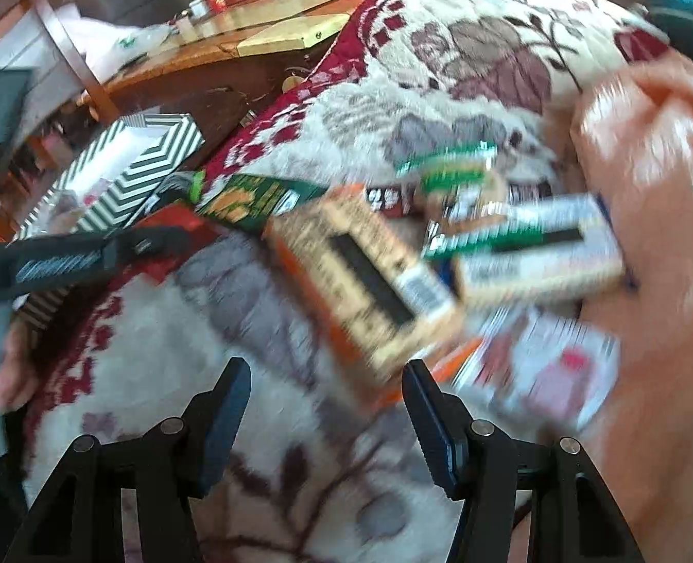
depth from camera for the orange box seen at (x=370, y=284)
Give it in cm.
Looks like 14.5 centimetres.
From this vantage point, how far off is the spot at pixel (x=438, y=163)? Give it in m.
Approximately 0.166 metres.
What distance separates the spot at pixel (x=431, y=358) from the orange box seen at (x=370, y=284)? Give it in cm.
Roughly 4.3 centimetres.
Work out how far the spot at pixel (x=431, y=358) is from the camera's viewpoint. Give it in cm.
Its depth is about 12.7 centimetres.
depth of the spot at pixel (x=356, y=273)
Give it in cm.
I'd estimate 14.7 centimetres.
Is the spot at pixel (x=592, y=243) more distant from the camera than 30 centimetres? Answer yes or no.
no
